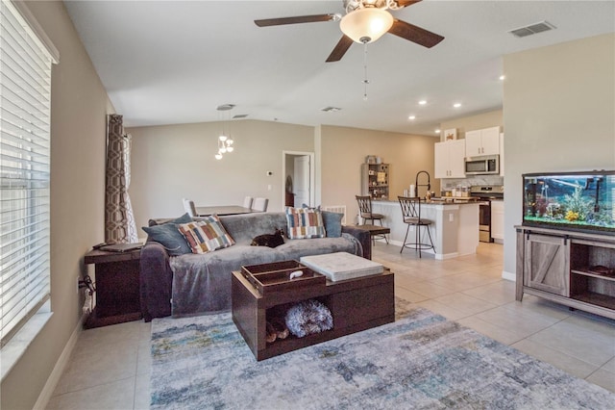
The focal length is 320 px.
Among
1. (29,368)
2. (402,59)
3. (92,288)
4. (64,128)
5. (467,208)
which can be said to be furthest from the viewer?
(467,208)

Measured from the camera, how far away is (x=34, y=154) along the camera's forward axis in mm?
1647

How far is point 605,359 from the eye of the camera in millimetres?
2094

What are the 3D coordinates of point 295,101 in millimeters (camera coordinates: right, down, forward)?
(-204, -1753, 5406)

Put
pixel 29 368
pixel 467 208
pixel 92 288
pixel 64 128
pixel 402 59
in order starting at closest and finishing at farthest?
1. pixel 29 368
2. pixel 64 128
3. pixel 92 288
4. pixel 402 59
5. pixel 467 208

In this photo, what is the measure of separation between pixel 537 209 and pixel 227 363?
3094 mm

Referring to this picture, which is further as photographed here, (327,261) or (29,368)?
(327,261)

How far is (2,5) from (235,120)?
5577mm

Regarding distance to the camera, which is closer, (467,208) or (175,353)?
(175,353)

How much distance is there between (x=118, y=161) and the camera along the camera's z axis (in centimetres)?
393

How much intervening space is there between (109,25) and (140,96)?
1.90m

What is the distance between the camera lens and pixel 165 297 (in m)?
2.75

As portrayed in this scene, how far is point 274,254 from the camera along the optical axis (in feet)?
10.6

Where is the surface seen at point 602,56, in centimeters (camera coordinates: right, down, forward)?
(282, -142, 304)

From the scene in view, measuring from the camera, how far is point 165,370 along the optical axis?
1979 millimetres

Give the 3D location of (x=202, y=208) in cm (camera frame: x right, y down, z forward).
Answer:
(-191, 6, 580)

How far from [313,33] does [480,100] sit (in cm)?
390

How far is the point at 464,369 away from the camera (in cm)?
195

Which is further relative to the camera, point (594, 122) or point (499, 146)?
point (499, 146)

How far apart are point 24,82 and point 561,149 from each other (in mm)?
4406

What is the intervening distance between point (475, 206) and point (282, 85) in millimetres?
3676

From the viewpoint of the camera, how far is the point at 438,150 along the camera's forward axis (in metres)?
7.21

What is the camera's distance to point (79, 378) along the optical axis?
191cm
